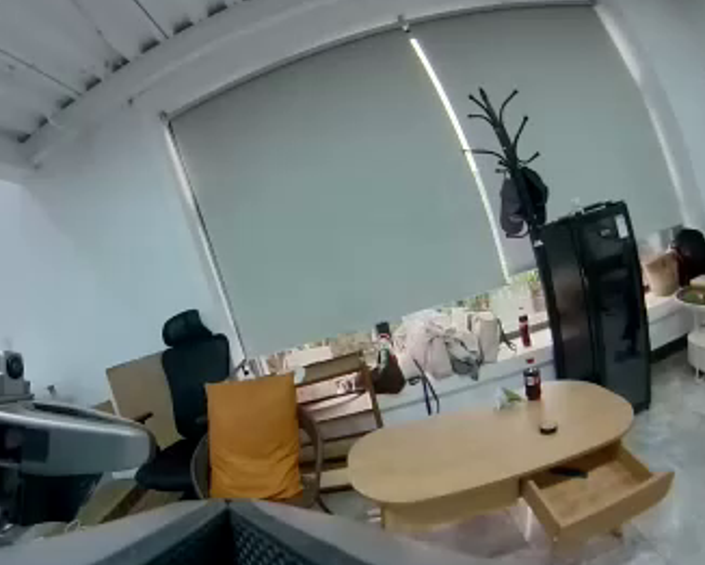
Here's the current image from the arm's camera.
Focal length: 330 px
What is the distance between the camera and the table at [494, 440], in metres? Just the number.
1.03

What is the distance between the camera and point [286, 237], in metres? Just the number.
2.08

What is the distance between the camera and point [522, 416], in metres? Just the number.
1.14

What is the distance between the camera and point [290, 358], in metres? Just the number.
2.28

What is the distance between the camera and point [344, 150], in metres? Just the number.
2.10

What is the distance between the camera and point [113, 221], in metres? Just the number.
1.80

